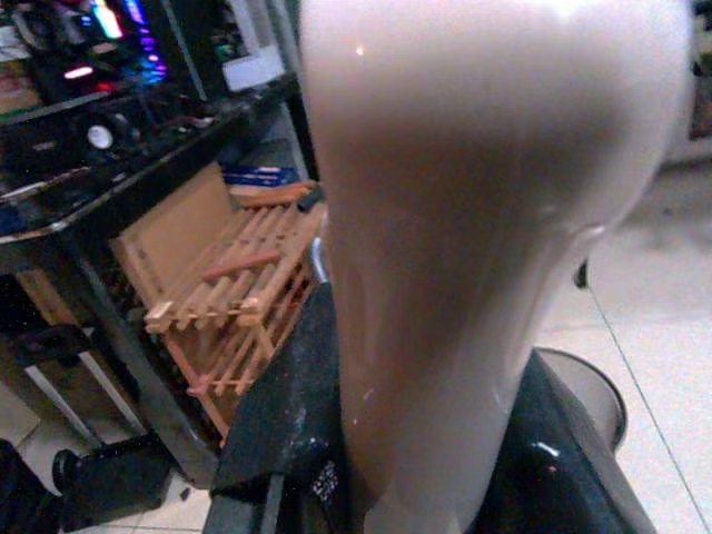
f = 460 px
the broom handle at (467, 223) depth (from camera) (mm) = 52
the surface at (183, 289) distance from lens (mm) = 893
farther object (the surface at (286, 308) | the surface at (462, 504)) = surface at (286, 308)
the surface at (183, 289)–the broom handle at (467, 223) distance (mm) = 916
